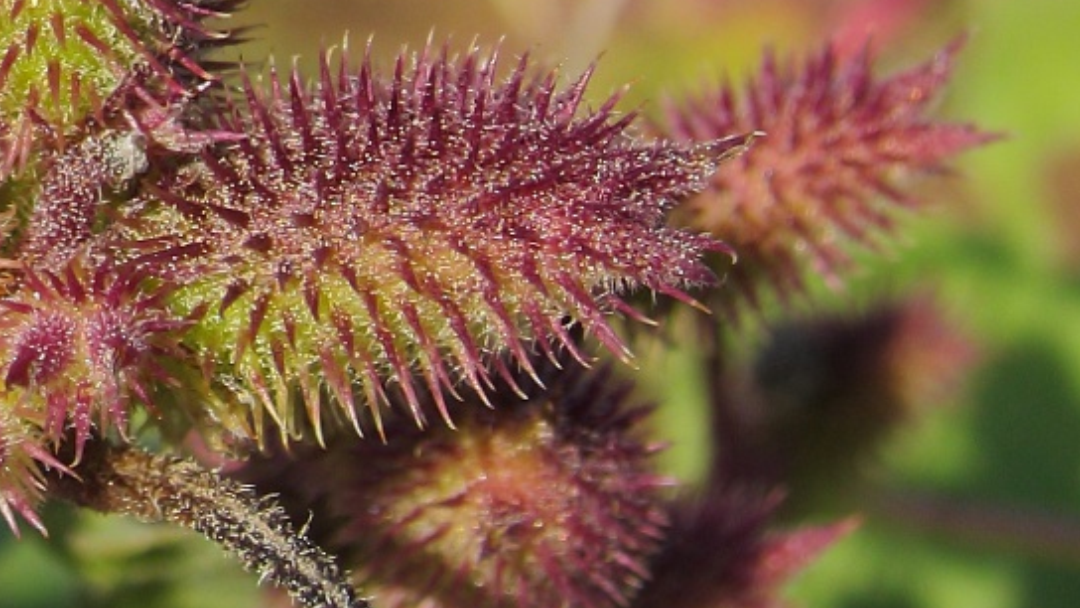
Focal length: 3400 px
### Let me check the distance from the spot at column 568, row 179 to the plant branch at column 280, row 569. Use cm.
1.8

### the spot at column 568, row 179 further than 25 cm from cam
No

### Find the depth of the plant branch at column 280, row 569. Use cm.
12.7

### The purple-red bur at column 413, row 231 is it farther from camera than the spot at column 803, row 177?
No

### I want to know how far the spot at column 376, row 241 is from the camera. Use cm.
13.1

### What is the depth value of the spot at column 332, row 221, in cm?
13.1

